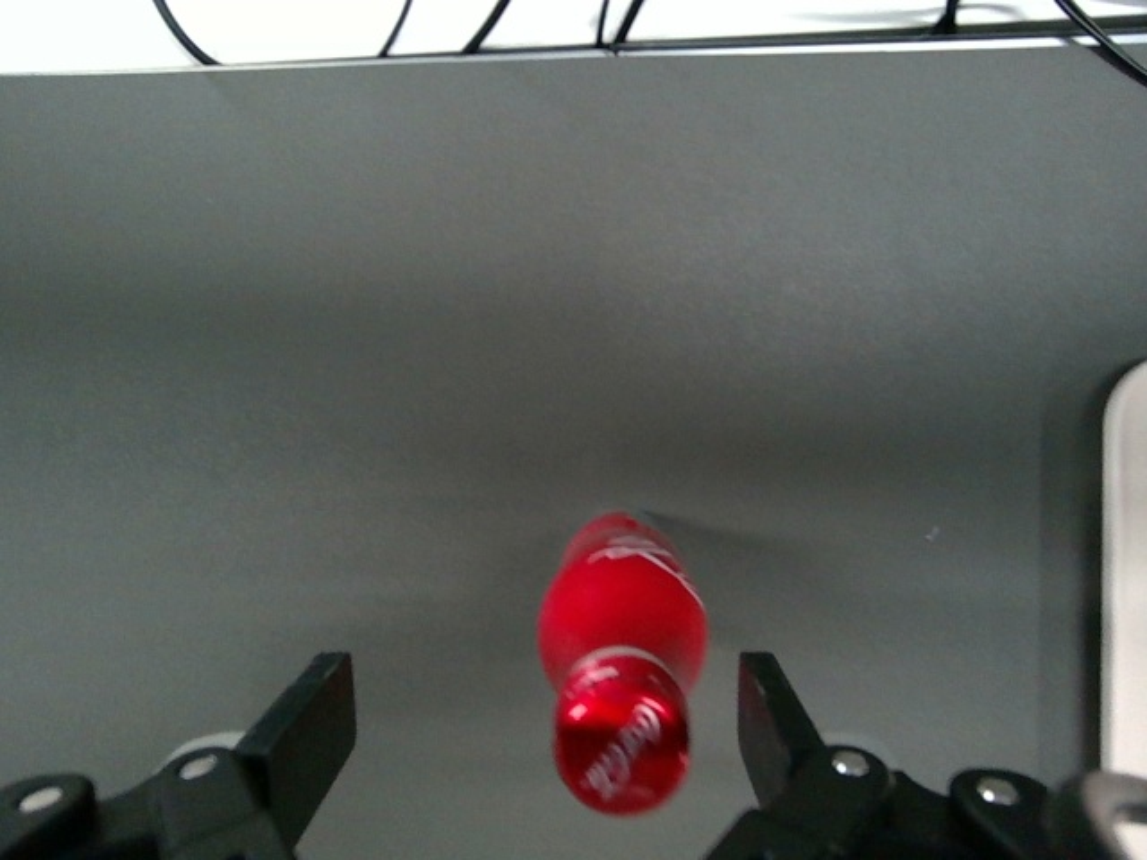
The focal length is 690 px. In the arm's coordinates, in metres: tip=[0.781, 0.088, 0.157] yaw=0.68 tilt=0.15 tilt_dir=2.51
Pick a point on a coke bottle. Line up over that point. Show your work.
Coke bottle: at (622, 629)
Where the gripper would land: (546, 644)
Error right in the image ~ 0.018 m
Error up in the image ~ 0.007 m
Image right, in the arm's axes = (cos(yaw), sin(yaw)) = (cos(0.68), sin(0.68)) = (0.778, 0.629)
Image up, in the arm's axes = (-sin(yaw), cos(yaw)) = (-0.629, 0.778)
Move = error right * image right + error up * image up = 0.018 * (0.778, 0.629) + 0.007 * (-0.629, 0.778) = (0.010, 0.017) m
New position = tip + move = (0.781, 0.088) + (0.010, 0.017) = (0.791, 0.105) m
Length of the move = sqrt(0.010**2 + 0.017**2) = 0.01972 m
Lined up before the move (within 0.02 m)? 0.01972 < 0.02, so yes
